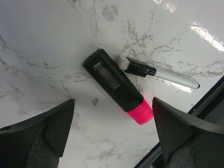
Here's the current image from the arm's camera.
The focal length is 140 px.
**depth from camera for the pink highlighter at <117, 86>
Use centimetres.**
13.5

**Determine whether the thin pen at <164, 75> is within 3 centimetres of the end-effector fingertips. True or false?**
False

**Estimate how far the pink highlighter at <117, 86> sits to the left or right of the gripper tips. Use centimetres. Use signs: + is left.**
-0.5

